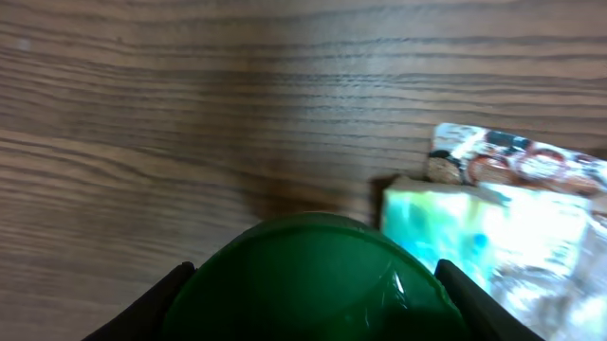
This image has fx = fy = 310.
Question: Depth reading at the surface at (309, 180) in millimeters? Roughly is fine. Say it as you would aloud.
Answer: One hundred sixty-five millimetres.

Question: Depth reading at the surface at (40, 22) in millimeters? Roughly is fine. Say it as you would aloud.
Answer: One hundred forty-one millimetres.

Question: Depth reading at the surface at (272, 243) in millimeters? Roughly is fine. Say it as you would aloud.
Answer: Sixty-three millimetres.

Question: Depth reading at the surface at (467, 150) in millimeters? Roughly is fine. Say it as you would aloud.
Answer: One hundred sixty-three millimetres.

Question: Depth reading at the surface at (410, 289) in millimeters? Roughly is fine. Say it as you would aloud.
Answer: Sixty-four millimetres.

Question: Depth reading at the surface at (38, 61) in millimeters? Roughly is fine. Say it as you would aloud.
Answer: One hundred forty-five millimetres.

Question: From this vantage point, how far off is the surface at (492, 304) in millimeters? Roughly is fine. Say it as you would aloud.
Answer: Sixty-two millimetres.

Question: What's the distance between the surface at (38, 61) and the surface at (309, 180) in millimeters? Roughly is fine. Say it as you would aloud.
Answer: One hundred forty-three millimetres.

